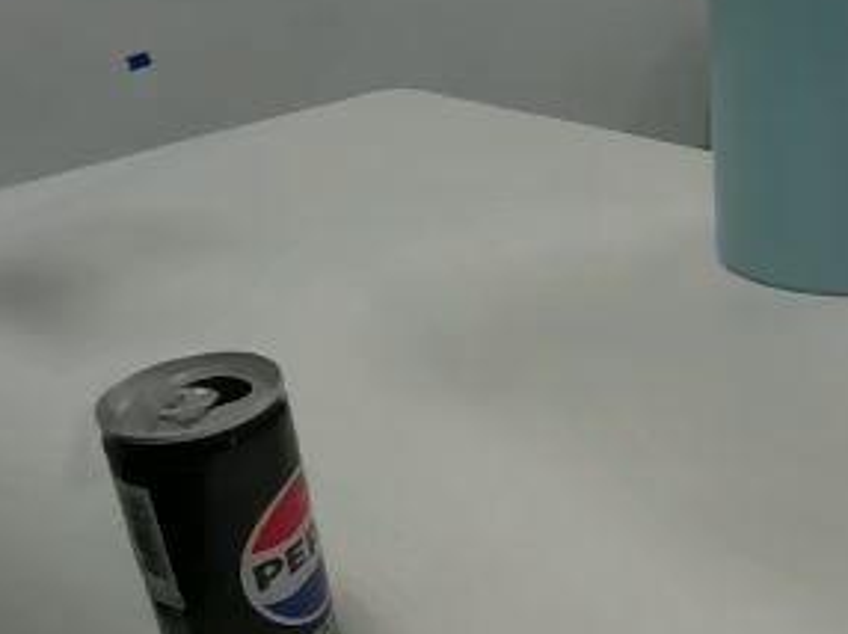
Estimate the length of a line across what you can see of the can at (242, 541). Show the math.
Physical span ≈ 5.0 cm
Edges: (141, 567), (316, 523)
Span in the image = √((316 − 141)² + (567 − 523)²) = 180 px
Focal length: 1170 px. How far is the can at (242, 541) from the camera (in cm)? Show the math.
Depth = focal length × physical span / span in the image = 1170 × 5.0 / 180 = 32.5 cm
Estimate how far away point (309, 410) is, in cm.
54.0
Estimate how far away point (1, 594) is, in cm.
43.0
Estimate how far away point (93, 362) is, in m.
0.615
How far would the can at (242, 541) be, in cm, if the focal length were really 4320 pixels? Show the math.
Depth = focal length × physical span / span in the image = 4320 × 5.0 / 180 = 120.0 cm
